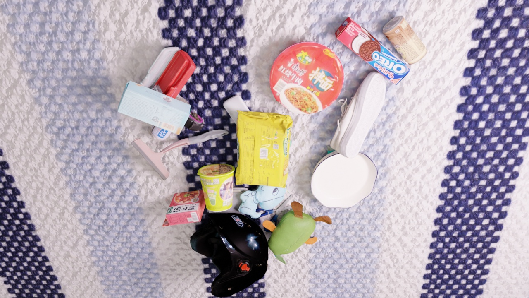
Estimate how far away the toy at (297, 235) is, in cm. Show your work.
Edges: (274, 255), (329, 216)
True size parallel to the image plane ≈ 21.9 cm
Size in pixels = sqrt((329 - 274)^2 + (255 - 216)^2) = 67 px
Focal length ≈ 380 px
Distance = focal length * true size / size in pixels = 380 * 21.9 / 67 = 124.2 cm
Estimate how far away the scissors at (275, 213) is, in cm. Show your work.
Edges: (259, 224), (294, 198)
True size parallel to the image plane ≈ 14.6 cm
Size in pixels = sqrt((294 - 259)^2 + (224 - 198)^2) = 44 px
Distance = focal length * true size / size in pixels = 380 * 14.6 / 44 = 126.1 cm
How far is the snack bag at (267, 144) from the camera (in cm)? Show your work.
Edges: (263, 112), (263, 185)
True size parallel to the image plane ≈ 21.0 cm
Size in pixels = 185 - 112 = 73 px
Distance = focal length * true size / size in pixels = 380 * 21.0 / 73 = 109.3 cm
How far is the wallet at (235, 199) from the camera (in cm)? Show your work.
Edges: (208, 212), (247, 187)
True size parallel to the image plane ≈ 15.0 cm
Size in pixels = sqrt((247 - 208)^2 + (212 - 187)^2) = 46 px
Distance = focal length * true size / size in pixels = 380 * 15.0 / 46 = 123.9 cm
